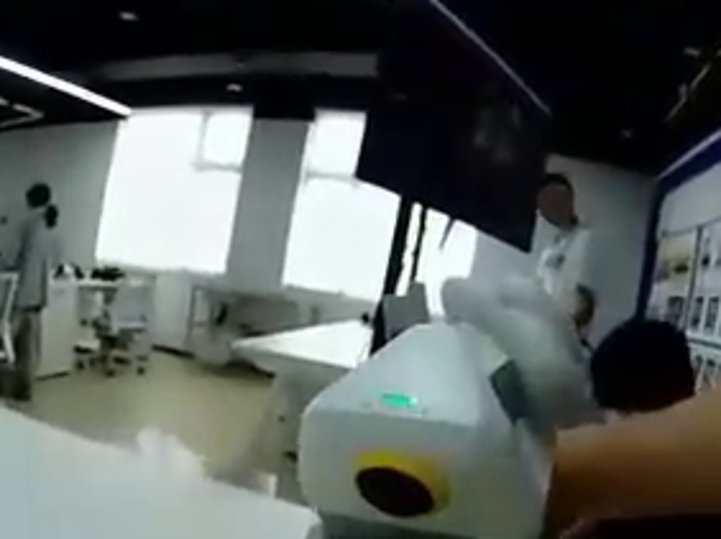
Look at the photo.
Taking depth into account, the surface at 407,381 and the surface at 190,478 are 31 inches apart.
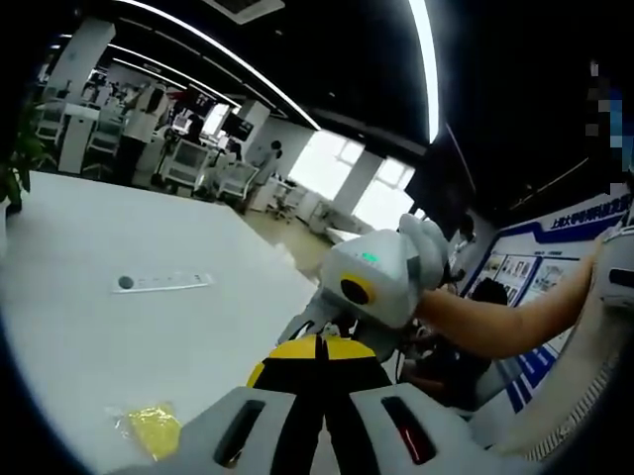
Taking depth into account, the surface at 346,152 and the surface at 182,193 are 164 inches apart.
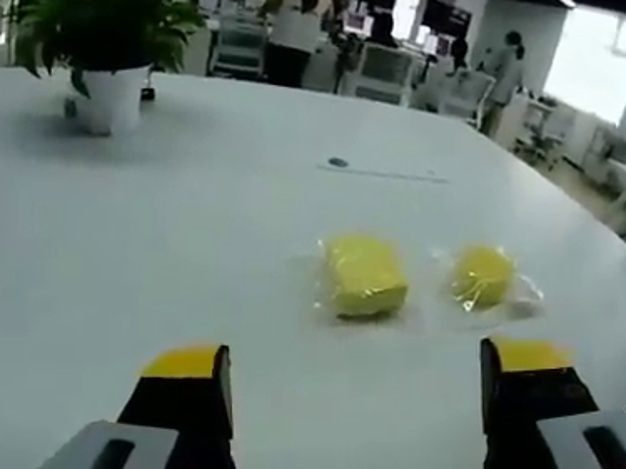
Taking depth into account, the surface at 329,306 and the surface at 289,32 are 105 inches apart.
